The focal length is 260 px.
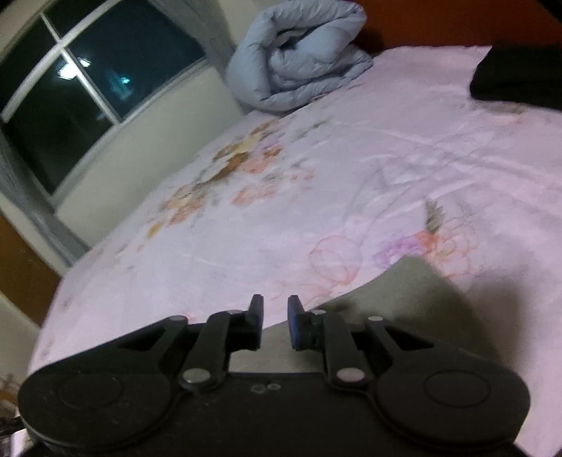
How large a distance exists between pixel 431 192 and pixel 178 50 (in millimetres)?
1794

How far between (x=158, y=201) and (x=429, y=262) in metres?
0.921

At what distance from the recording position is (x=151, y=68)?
1282 mm

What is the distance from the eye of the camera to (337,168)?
1.170ft

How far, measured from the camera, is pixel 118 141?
138.2 centimetres

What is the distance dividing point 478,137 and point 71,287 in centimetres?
149.9

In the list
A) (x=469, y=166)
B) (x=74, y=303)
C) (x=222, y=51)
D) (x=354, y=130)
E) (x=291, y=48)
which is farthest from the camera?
(x=222, y=51)

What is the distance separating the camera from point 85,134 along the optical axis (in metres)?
1.313

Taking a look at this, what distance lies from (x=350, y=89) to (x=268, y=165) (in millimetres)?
374

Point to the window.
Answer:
[80, 91]

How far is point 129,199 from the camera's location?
5.079 feet

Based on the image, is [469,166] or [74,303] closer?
[469,166]

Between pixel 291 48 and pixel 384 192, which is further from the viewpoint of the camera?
pixel 291 48

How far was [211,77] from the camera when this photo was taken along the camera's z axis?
139.9 cm

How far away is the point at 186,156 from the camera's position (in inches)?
61.68

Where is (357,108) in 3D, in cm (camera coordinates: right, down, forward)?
(17.4, -28.5, 48.8)

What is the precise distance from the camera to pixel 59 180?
1.356m

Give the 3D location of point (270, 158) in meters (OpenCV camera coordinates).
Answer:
(-0.014, -0.172, 0.525)
